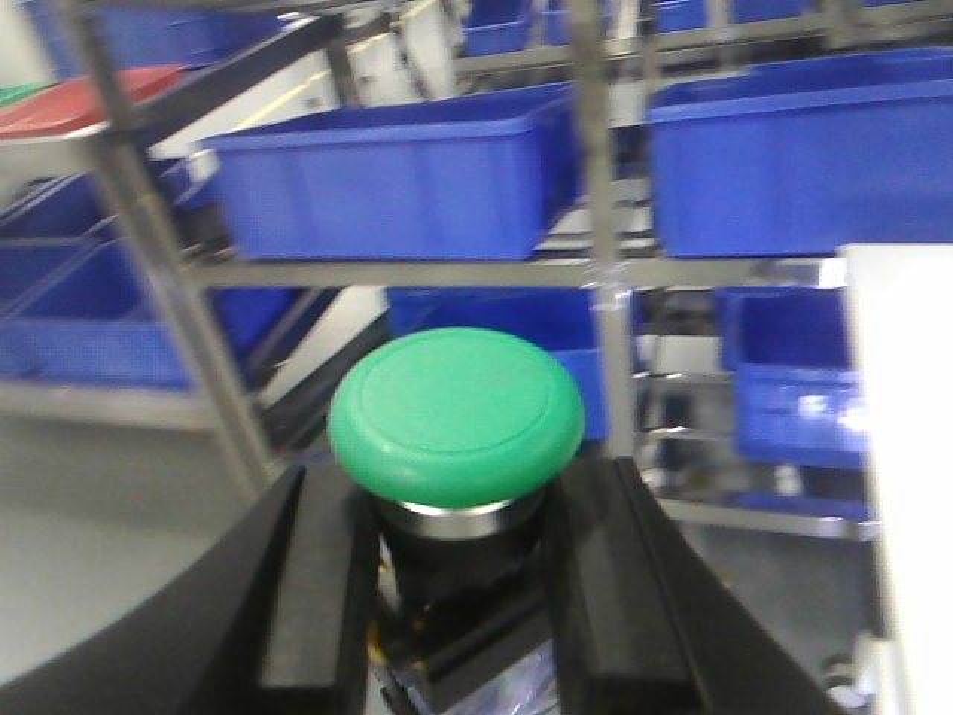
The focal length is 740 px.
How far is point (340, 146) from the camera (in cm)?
91.3
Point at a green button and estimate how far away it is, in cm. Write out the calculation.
Position in the image: (454, 417)
Endpoints: (329, 417), (582, 417)
Size in the image = 582 − 329 = 253 px
Physical size ≈ 3.5 cm
Distance from the camera = focal length × physical size ÷ size in the image = 740 × 3.5 ÷ 253 = 10.2 cm
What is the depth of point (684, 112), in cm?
77.0
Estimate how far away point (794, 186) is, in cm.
77.5
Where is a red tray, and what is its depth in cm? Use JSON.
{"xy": [34, 119], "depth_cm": 110.8}
